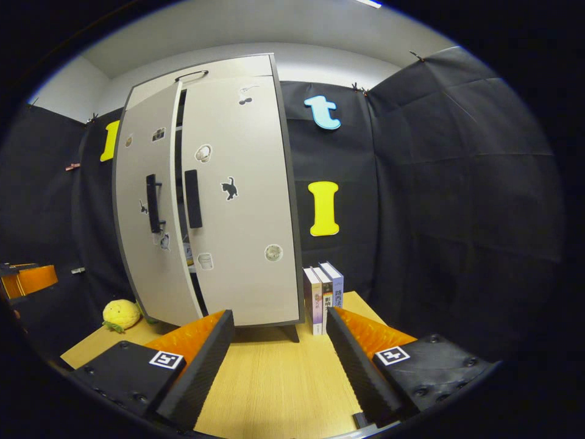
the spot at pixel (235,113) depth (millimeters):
406
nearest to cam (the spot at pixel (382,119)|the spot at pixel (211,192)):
spot at pixel (211,192)
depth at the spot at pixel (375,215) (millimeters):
1093
